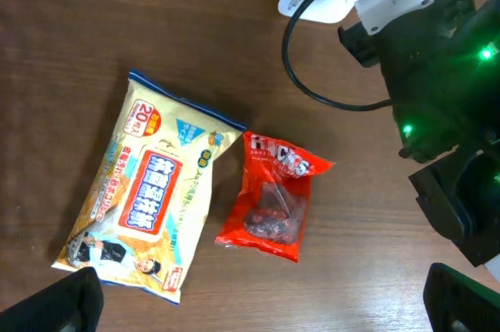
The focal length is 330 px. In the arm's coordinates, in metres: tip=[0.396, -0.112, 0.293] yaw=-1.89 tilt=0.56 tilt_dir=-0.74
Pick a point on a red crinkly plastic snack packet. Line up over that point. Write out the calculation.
Red crinkly plastic snack packet: at (266, 223)
Going straight down, the gripper lands at: (203, 209)
Offset right in the picture ≈ 0.067 m
Offset up in the picture ≈ -0.014 m
Picture right, in the arm's axes = (cos(yaw), sin(yaw)) = (cos(-1.89), sin(-1.89)) = (-0.314, -0.949)
Picture up, in the arm's axes = (-sin(yaw), cos(yaw)) = (0.949, -0.314)
Move = offset right × picture right + offset up × picture up = 0.067 × (-0.314, -0.949) + (-0.014) × (0.949, -0.314) = (-0.034, -0.059) m
New position = tip + move = (0.396, -0.112) + (-0.034, -0.059) = (0.362, -0.171) m
Distance to move = √((-0.034)² + (-0.059)²) = 0.068 m
Lined up already (within 0.02 m)? 0.068 ≥ 0.02, so no
